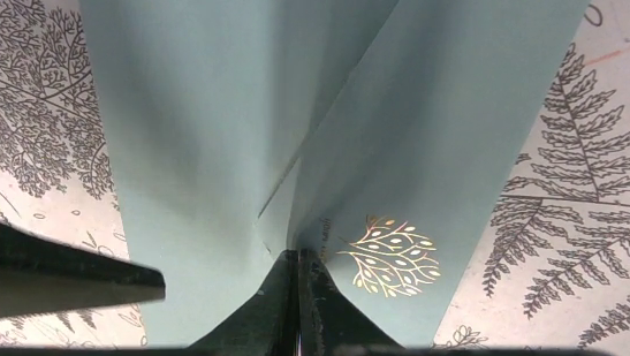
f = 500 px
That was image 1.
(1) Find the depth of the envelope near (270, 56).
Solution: 0.115m
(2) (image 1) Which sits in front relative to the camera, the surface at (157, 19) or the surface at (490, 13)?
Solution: the surface at (490, 13)
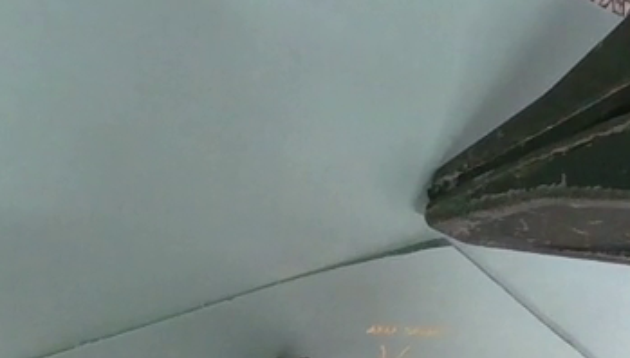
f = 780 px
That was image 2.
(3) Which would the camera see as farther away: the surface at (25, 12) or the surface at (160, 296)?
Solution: the surface at (160, 296)
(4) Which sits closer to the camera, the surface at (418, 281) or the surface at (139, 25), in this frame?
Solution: the surface at (139, 25)
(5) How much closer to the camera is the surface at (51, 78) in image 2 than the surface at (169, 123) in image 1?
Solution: 0.030m
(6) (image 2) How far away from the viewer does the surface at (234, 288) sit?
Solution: 0.136m
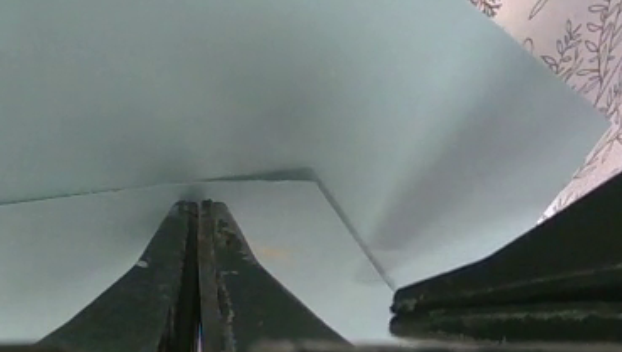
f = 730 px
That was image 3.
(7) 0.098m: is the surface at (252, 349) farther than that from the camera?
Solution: nope
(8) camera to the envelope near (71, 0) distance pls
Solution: 0.109m
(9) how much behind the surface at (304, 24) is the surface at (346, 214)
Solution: 0.044m
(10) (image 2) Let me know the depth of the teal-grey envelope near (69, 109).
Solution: 0.110m
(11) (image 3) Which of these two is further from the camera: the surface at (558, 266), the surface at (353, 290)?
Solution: the surface at (353, 290)
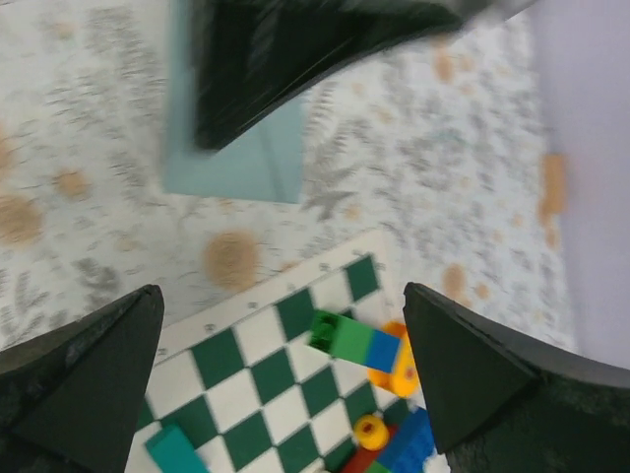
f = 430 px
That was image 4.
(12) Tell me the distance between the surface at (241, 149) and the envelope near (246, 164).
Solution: 0.011m
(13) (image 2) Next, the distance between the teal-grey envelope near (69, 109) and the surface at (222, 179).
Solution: 0.027m
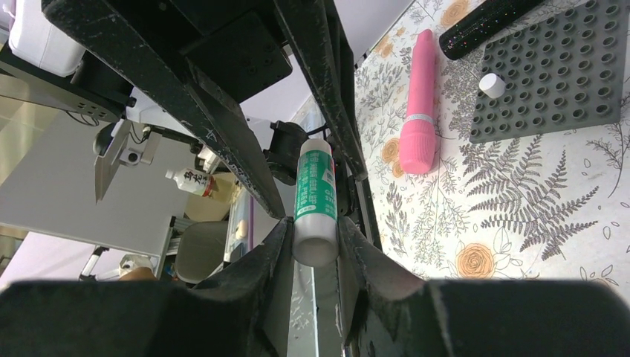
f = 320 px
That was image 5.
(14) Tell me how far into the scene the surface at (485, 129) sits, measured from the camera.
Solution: 0.343m
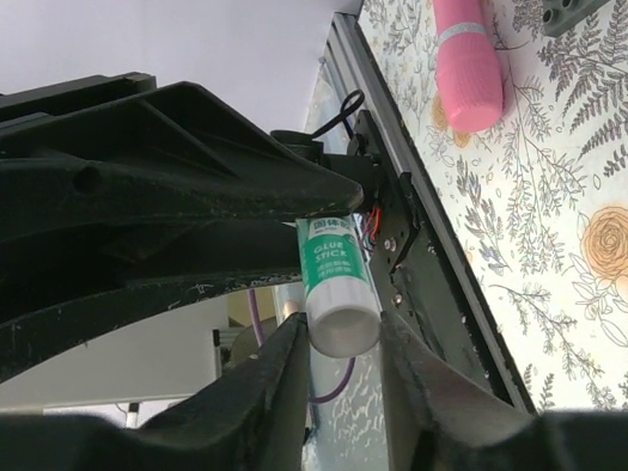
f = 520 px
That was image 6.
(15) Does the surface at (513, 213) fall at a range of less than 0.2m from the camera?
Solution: nope
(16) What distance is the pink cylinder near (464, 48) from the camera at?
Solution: 0.354m
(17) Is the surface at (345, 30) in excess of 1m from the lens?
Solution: nope
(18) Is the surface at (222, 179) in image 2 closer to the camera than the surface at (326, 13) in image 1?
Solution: nope
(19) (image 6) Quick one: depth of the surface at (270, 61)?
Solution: 0.781m
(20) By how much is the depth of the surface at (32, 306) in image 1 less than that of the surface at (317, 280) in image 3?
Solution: 0.070m
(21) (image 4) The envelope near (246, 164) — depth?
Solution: 0.318m
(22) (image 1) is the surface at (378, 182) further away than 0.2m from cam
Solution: nope
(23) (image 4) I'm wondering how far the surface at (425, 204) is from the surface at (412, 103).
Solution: 0.099m
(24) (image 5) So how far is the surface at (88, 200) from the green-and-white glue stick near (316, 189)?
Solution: 2.478m
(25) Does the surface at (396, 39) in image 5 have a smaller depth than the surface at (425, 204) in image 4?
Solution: nope
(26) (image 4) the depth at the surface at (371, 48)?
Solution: 0.162m
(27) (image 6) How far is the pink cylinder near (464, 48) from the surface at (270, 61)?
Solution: 0.476m
